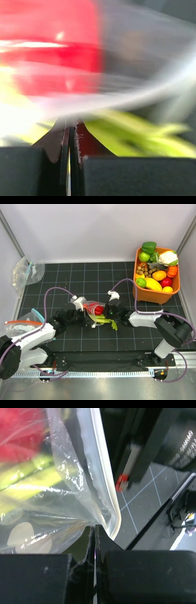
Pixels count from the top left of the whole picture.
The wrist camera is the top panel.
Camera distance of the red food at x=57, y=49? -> 15.4cm
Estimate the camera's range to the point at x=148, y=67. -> 16.6cm
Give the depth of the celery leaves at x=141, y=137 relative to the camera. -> 15.4cm
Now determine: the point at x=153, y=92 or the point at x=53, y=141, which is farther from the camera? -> the point at x=153, y=92
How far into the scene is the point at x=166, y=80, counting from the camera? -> 16.1cm
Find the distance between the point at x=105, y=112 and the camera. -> 15.9cm
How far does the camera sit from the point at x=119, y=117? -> 15.6cm
